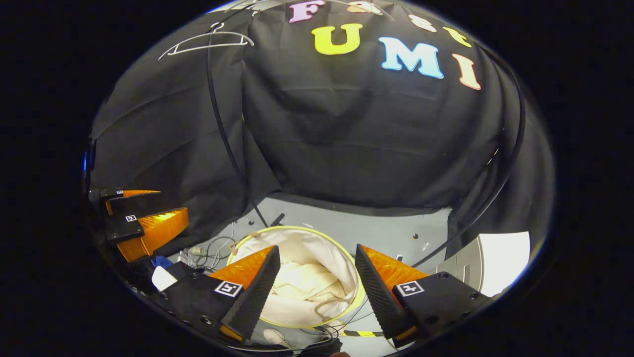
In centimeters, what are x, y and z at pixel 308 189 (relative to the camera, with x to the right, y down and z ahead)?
(-6.6, 5.5, 108.8)

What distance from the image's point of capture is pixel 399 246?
0.806 metres

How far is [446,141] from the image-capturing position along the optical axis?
650mm

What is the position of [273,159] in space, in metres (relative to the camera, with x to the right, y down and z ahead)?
(-0.299, -0.171, 1.004)

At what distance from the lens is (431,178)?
0.822m

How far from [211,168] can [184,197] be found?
0.850ft

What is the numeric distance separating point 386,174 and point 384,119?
0.369 meters

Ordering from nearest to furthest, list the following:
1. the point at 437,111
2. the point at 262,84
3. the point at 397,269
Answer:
the point at 397,269, the point at 437,111, the point at 262,84

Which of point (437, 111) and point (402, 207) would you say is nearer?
point (437, 111)

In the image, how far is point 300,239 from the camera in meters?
0.518

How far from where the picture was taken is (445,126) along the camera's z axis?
60.3 cm

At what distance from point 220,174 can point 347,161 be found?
78.6 centimetres

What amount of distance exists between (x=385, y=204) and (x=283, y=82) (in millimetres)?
1109

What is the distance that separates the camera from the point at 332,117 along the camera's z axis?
30.50 inches

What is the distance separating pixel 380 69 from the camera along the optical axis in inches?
21.69

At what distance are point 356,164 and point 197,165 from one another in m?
0.923

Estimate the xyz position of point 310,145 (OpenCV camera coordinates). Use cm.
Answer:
(-4.4, -24.5, 89.4)

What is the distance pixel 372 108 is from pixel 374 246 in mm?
885

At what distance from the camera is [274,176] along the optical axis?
1072 mm

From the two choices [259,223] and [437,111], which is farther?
[259,223]

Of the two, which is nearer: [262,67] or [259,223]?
[262,67]

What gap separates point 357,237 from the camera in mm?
916

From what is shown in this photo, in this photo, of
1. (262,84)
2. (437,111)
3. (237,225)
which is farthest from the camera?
(237,225)
